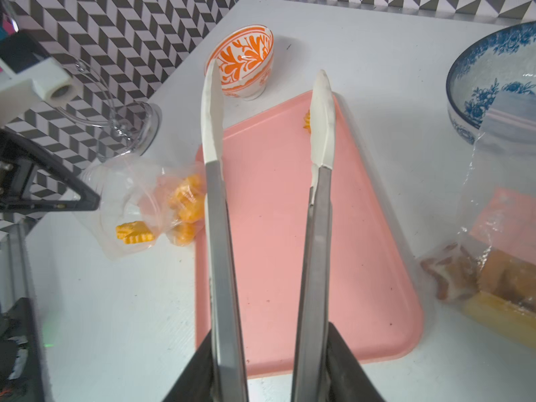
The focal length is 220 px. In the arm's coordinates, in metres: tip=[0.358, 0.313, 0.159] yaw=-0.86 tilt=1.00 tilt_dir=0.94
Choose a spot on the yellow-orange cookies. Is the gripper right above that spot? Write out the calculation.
Yellow-orange cookies: pixel (185, 199)
Going straight down, the gripper lands at: (259, 338)
Error right in the image ≈ -0.131 m
Error up in the image ≈ 0.145 m
Image right, in the arm's axes = (cos(yaw), sin(yaw)) = (cos(-0.86), sin(-0.86)) = (0.652, -0.758)
Image up, in the arm's axes = (-sin(yaw), cos(yaw)) = (0.758, 0.652)
Move = error right × image right + error up × image up = -0.131 × (0.652, -0.758) + 0.145 × (0.758, 0.652) = (0.024, 0.194) m
New position = tip + move = (0.358, 0.313) + (0.024, 0.194) = (0.382, 0.507) m
Length of the move = √(0.024² + 0.194²) = 0.195 m
Lined up (within 0.02 m)? 0.195 ≥ 0.02, so no
